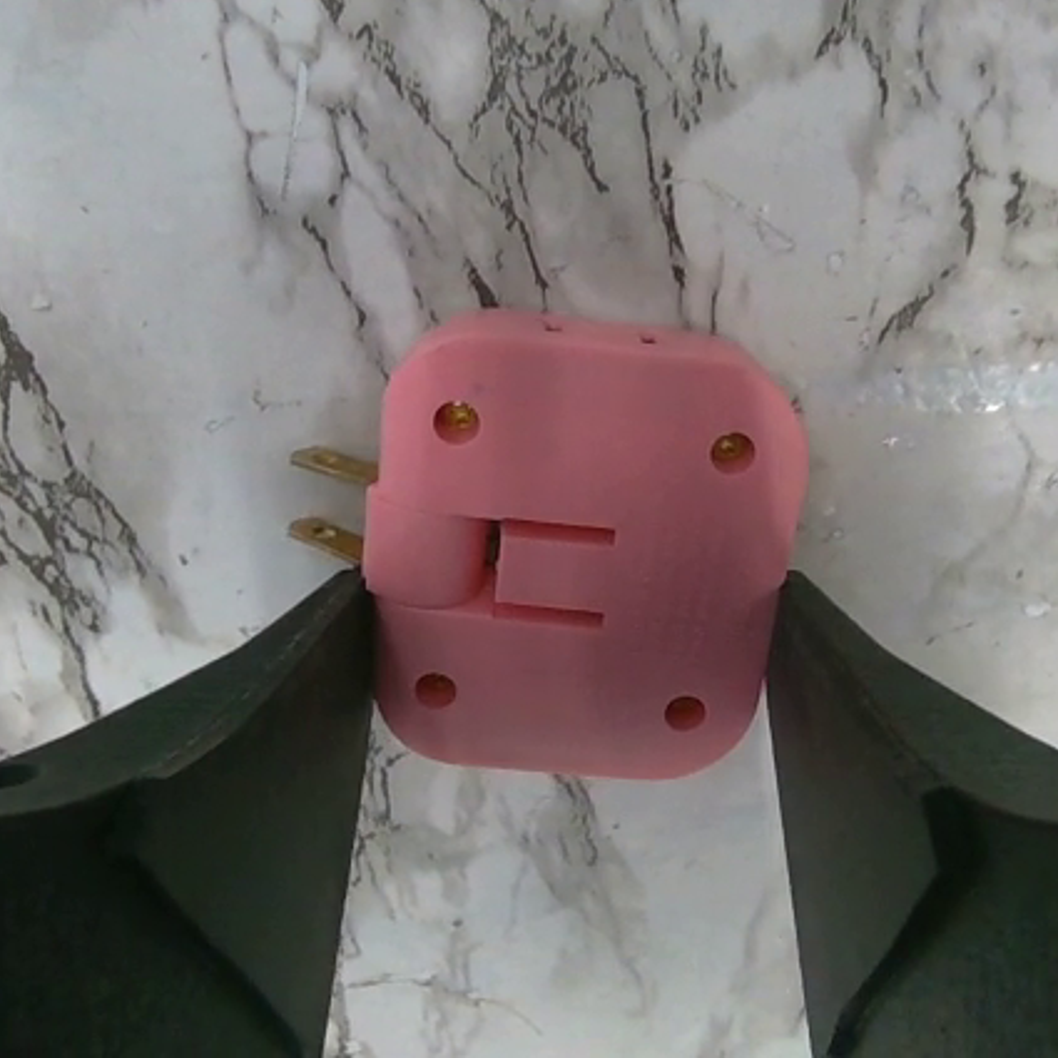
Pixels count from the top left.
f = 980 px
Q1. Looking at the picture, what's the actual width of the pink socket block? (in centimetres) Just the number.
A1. 5.6

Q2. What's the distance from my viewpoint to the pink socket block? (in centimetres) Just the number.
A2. 12.5

